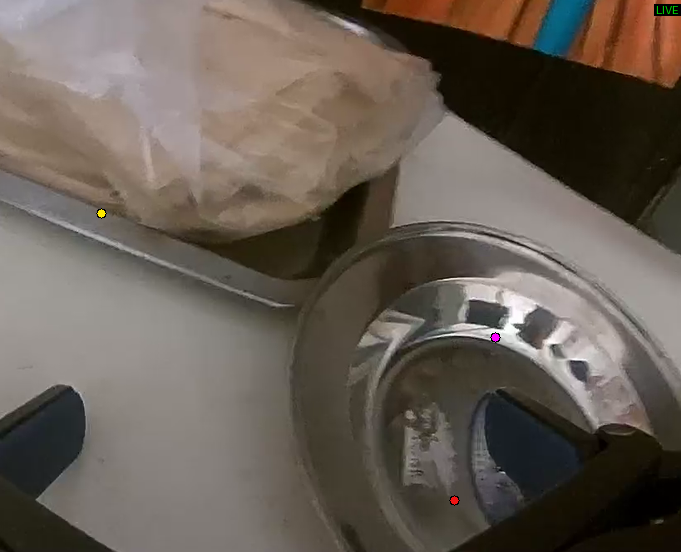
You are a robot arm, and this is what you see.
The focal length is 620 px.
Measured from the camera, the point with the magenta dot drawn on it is two hundred thirty millimetres away.
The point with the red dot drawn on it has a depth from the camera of one hundred eighty millimetres.
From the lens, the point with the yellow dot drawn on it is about one hundred eighty-six millimetres away.
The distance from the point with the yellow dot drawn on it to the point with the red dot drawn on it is one hundred forty-two millimetres.
